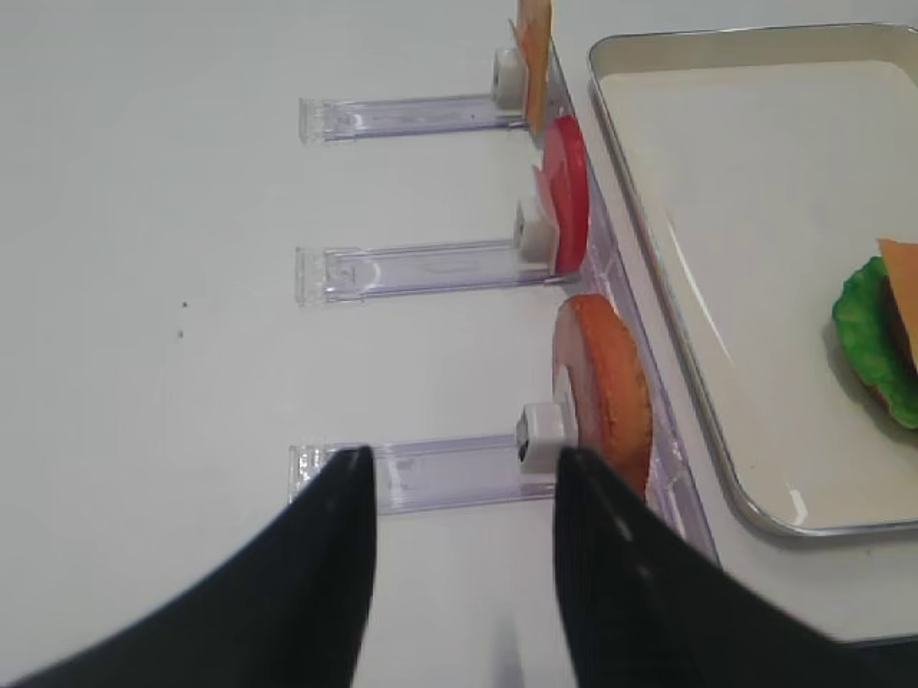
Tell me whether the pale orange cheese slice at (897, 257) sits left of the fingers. Nope
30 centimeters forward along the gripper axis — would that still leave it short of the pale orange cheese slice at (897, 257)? Nope
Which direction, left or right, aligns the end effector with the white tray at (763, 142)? Right
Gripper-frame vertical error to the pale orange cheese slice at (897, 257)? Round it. 0.03 meters down
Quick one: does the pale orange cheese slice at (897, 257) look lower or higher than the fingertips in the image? Higher
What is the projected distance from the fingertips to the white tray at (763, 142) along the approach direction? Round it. Roughly 0.38 meters
